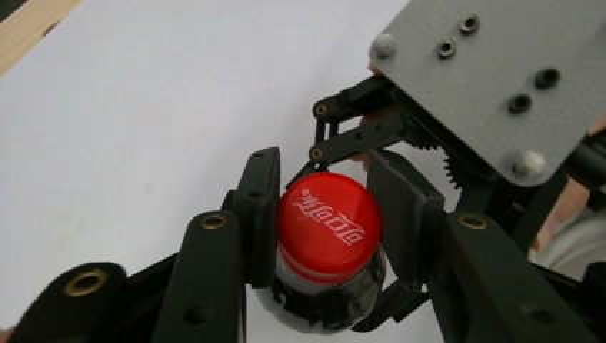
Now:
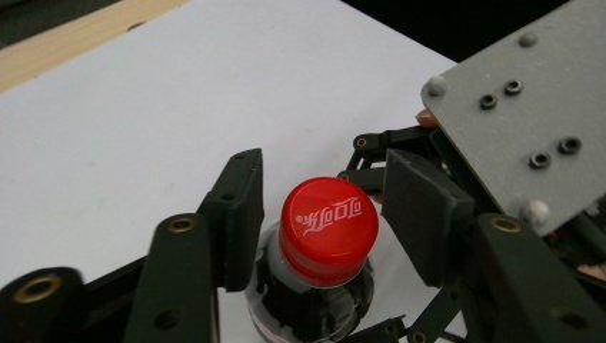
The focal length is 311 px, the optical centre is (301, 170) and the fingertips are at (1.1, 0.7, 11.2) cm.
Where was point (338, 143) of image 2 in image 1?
[303, 96]
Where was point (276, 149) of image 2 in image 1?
[244, 121]
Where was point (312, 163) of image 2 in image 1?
[283, 124]
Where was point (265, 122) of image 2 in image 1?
[224, 95]
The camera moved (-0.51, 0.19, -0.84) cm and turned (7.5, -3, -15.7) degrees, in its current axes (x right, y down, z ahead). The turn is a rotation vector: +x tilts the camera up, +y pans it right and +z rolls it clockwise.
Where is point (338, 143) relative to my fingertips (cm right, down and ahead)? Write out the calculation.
Match in image 1: (303, 96)
Lens distortion: small
Corrected for the turn = (303, 96) rotated by (-7.5, 3, 15.7) degrees = (333, 143)
Parallax in x = 333 - 338 = -5 px, too small to triangulate
Depth by eye: about 33.8 cm
Right of the camera = (x - centre x) * depth / focal length = (338 - 301) * 33.8 / 311 = 4.0 cm
Down from the camera = (y - centre y) * depth / focal length = (143 - 170) * 33.8 / 311 = -2.9 cm
Offset = (right, down, depth) - fingertips = (4.0, -2.9, 33.8) - (1.1, 0.7, 11.2) = (2.9, -3.6, 22.6) cm
Would closing now pinch that exact spot? no
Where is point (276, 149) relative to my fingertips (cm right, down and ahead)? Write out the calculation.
Match in image 1: (244, 121)
Lens distortion: small
Corrected for the turn = (244, 121) rotated by (-7.5, 3, 15.7) degrees = (271, 151)
Parallax in x = 271 - 276 = -5 px, too small to triangulate
Depth by eye: about 32.4 cm
Right of the camera = (x - centre x) * depth / focal length = (276 - 301) * 32.4 / 311 = -2.6 cm
Down from the camera = (y - centre y) * depth / focal length = (149 - 170) * 32.4 / 311 = -2.2 cm
Offset = (right, down, depth) - fingertips = (-2.6, -2.2, 32.4) - (1.1, 0.7, 11.2) = (-3.7, -2.9, 21.2) cm
Would closing now pinch that exact spot? no
